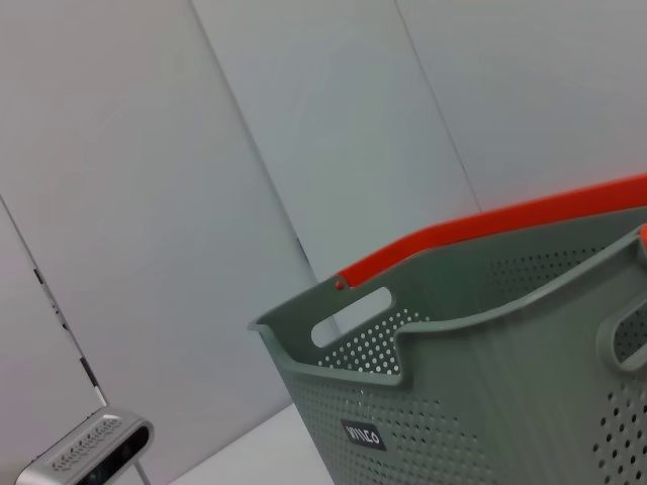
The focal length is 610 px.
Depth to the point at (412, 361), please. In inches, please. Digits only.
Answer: 14.2
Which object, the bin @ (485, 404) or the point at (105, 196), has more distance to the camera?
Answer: point at (105, 196)
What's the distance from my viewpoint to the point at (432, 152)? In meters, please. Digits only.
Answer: 0.679
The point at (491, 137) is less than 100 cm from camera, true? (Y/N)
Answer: Y
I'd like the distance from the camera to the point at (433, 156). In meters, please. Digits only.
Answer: 0.680
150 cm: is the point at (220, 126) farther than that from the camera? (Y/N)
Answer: N
